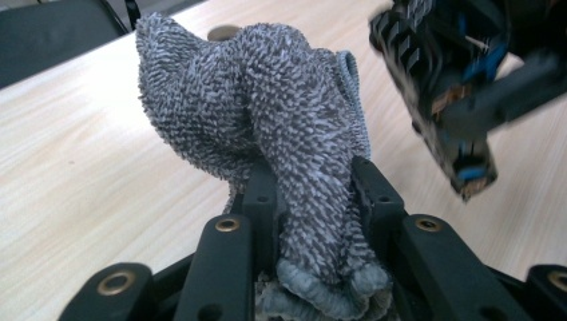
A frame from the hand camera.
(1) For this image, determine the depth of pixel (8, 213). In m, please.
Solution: Close to 0.226 m.
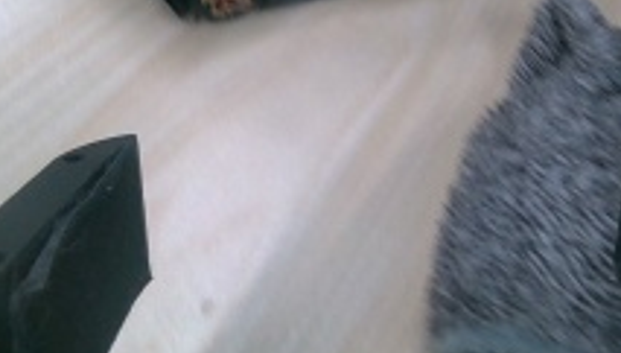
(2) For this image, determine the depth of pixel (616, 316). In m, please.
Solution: Close to 0.111 m.
